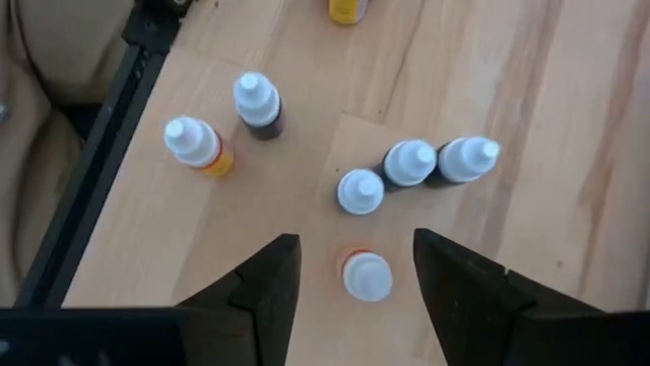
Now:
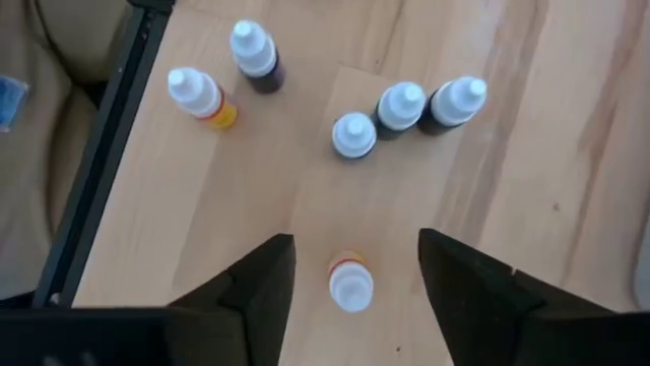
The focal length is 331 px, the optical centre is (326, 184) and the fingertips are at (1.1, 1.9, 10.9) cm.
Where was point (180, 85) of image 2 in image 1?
[178, 137]
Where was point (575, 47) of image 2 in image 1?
[572, 104]
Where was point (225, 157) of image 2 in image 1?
[221, 203]
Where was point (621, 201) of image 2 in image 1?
[622, 258]
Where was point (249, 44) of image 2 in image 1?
[254, 96]
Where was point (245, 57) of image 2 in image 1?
[248, 108]
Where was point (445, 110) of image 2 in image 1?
[454, 169]
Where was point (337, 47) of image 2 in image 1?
[340, 95]
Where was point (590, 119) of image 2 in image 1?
[589, 175]
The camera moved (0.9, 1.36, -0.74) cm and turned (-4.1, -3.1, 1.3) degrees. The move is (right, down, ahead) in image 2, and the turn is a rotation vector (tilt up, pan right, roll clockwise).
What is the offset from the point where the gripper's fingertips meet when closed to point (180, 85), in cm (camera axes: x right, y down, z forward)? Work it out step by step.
Same point in image 1: (178, 137)
Lens distortion: small
With the camera's turn undone = (178, 137) rotated by (4.1, 3.1, -1.3) degrees = (196, 117)
Shift in y = 117 - 85 = 32 px
Pixels from centre = 117 - 184 = -67 px
Depth = (focal length * move down - pixels from centre * move ahead) / shift = (331 * 1.36 - (-67) * (-0.74)) / 32 = (450.16 - 49.58) / 32 = 400.58 / 32 = 12.5 cm
Right of the camera = (x - centre x) * depth / focal length = (180 - 326) * 12.5 / 331 = -5.5 cm
Down from the camera = (y - centre y) * depth / focal length = (85 - 184) * 12.5 / 331 = -3.7 cm
Offset = (right, down, depth) - fingertips = (-5.5, -3.7, 12.5) - (1.1, 1.9, 10.9) = (-6.6, -5.6, 1.6) cm
Would closing now pinch that exact spot? no
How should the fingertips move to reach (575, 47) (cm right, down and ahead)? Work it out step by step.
Same point in image 1: (572, 104)
Lens distortion: small
With the camera's turn undone = (572, 104) rotated by (4.1, 3.1, -1.3) degrees = (604, 68)
Shift in x = 604 - 575 = 29 px
Pixels from centre = 604 - 326 = 278 px
Depth = (focal length * move right - pixels from centre * move ahead) / shift = (331 * 0.9 - 278 * (-0.74)) / 29 = (297.9 - (-205.72)) / 29 = 503.62 / 29 = 17.4 cm
Right of the camera = (x - centre x) * depth / focal length = (575 - 326) * 17.4 / 331 = 13.1 cm
Down from the camera = (y - centre y) * depth / focal length = (47 - 184) * 17.4 / 331 = -7.2 cm
Offset = (right, down, depth) - fingertips = (13.1, -7.2, 17.4) - (1.1, 1.9, 10.9) = (12.0, -9.1, 6.5) cm
Would closing now pinch that exact spot? no
